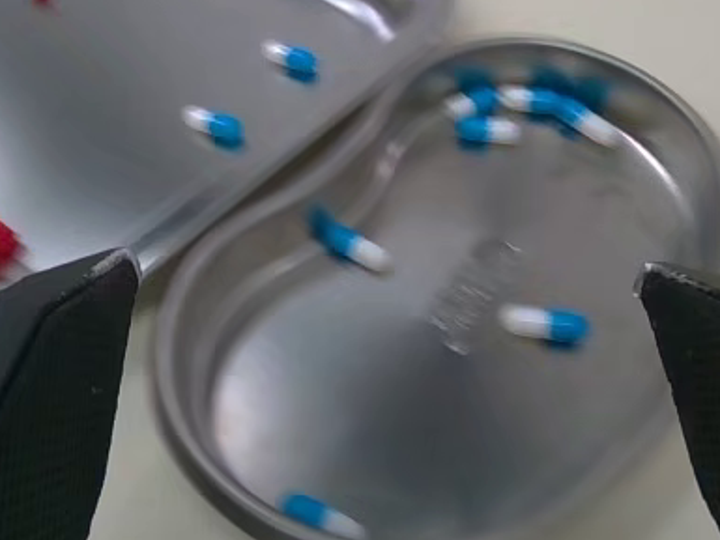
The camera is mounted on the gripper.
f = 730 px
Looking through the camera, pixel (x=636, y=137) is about 9.2 in away.
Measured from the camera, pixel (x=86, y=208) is 9.0 in away.
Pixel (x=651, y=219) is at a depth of 8.6 in.
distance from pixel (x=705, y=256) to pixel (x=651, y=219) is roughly 0.8 in
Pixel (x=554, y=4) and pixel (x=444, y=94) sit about 2.9 in from each other.
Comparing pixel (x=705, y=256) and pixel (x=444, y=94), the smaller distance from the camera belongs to pixel (x=705, y=256).
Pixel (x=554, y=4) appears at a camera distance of 10.9 in.
